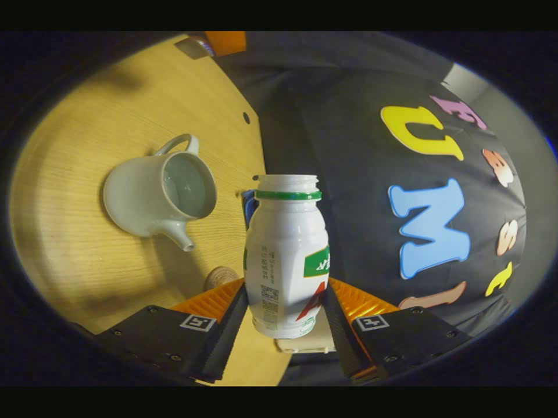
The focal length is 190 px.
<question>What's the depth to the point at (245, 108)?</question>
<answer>52.3 centimeters from the camera.</answer>
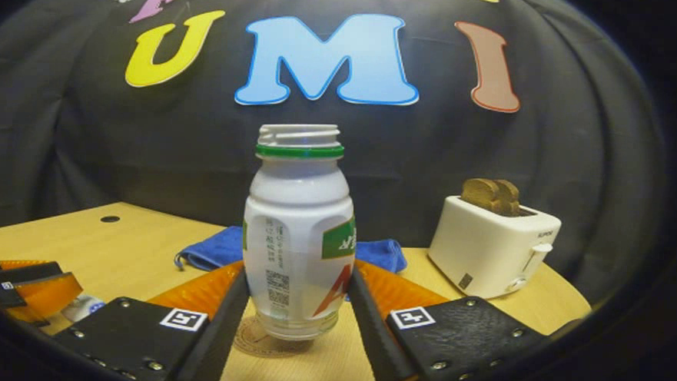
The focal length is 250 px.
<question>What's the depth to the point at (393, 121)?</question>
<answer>45.3 centimeters from the camera.</answer>
